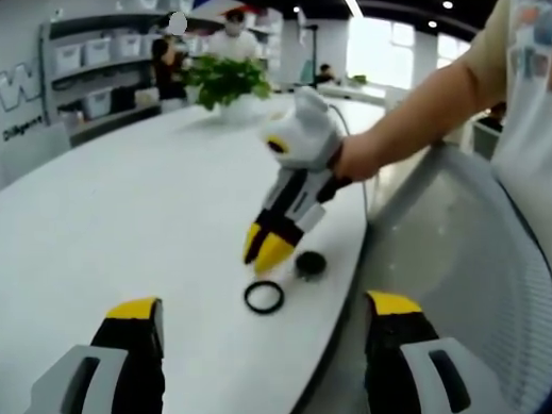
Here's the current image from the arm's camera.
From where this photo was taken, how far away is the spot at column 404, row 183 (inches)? 12.9 inches
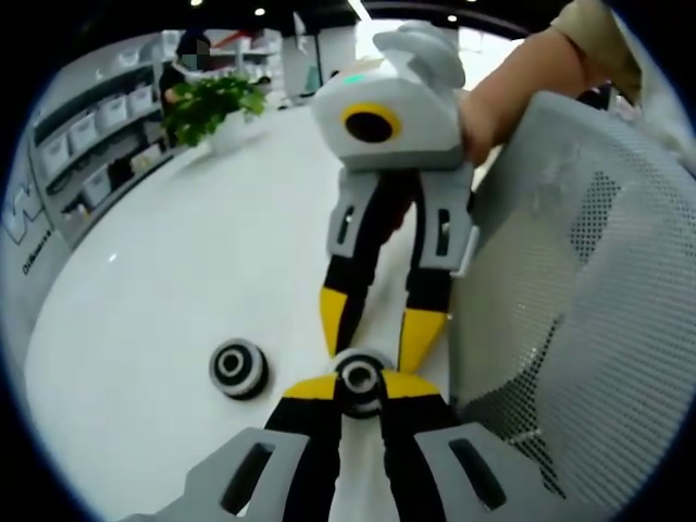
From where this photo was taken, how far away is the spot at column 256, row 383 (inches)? 4.9 inches
